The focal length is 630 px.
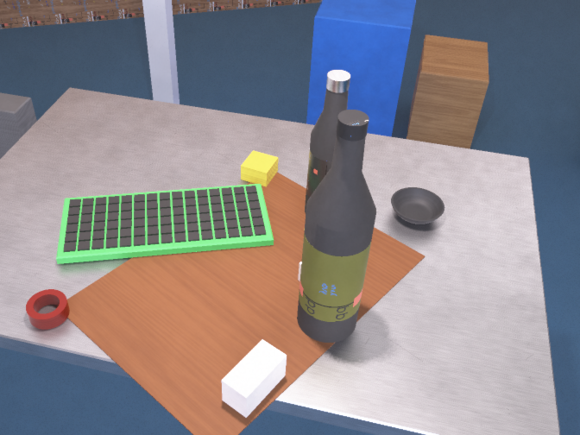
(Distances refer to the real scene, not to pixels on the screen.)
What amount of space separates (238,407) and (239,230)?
0.941 feet

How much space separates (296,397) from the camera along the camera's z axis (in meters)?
0.723

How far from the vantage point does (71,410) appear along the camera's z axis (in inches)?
63.91

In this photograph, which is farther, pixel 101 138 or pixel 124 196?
pixel 101 138

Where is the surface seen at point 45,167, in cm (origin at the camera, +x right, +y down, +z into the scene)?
(-40.2, -8.3, 102.3)

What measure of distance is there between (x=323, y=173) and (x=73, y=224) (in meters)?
0.364

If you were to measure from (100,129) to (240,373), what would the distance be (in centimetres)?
60.2

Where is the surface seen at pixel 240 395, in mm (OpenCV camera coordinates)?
(-53, 192, 677)

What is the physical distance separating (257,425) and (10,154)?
945mm

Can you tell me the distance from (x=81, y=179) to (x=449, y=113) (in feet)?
5.860

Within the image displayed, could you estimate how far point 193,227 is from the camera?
90.2cm

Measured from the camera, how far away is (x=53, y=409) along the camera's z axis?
1.622 meters

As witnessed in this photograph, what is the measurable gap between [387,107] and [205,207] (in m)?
1.225

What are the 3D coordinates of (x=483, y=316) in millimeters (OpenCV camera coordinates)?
(251, 128, 829)

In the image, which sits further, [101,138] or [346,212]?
[101,138]

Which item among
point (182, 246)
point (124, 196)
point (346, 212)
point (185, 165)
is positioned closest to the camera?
point (346, 212)

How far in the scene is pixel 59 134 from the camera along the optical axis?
3.593 feet

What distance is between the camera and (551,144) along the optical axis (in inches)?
104.84

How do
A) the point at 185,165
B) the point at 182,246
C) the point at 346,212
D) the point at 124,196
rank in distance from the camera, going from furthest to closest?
the point at 185,165 → the point at 124,196 → the point at 182,246 → the point at 346,212

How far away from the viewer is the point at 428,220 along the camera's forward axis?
93.4 cm

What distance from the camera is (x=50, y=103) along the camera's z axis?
8.980 ft

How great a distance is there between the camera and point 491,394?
74.0 centimetres

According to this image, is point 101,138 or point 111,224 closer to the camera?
point 111,224
